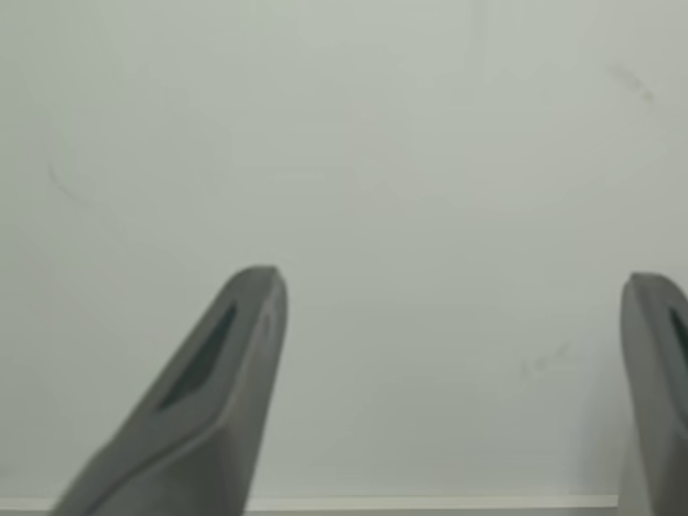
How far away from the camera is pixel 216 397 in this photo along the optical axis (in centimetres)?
8.9

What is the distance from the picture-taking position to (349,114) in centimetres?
61.9

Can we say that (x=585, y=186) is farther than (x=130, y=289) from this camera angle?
No

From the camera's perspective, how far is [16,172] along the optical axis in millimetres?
684

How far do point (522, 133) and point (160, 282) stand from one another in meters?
0.310

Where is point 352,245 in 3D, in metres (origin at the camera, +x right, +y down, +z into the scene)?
(0.006, -0.010, 0.663)

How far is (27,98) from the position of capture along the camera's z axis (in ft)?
2.155

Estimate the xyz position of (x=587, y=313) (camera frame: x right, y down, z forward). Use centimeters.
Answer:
(18.8, 4.3, 65.3)

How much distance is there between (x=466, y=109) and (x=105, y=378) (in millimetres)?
385

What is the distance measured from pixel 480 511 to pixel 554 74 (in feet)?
1.272

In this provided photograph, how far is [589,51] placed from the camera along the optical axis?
56.8 centimetres

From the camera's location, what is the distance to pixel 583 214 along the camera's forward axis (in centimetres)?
61.9

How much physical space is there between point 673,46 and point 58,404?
0.582 meters

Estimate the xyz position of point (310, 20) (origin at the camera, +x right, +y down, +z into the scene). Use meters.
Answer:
(-0.023, -0.165, 0.595)

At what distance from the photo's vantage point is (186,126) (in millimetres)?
645

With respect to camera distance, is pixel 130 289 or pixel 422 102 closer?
pixel 422 102

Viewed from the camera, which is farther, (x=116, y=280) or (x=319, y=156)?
(x=116, y=280)

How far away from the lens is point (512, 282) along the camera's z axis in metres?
0.654

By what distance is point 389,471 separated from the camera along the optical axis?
752 millimetres

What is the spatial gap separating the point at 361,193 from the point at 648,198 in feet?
0.697

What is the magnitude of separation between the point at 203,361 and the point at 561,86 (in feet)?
1.739
